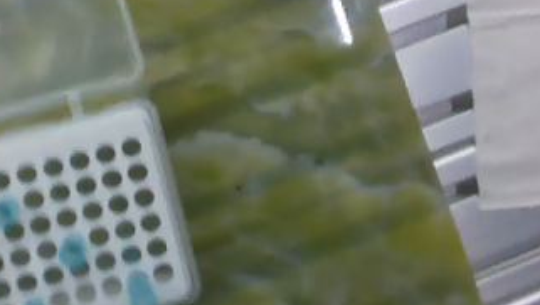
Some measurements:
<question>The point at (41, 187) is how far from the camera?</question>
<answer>11.3 in</answer>
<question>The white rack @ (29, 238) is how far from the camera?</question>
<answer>11.3 in</answer>
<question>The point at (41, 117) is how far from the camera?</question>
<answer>13.2 in</answer>
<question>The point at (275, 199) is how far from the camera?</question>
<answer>14.3 in</answer>
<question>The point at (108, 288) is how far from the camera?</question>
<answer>11.7 in</answer>
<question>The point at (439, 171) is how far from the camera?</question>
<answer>15.0 in</answer>
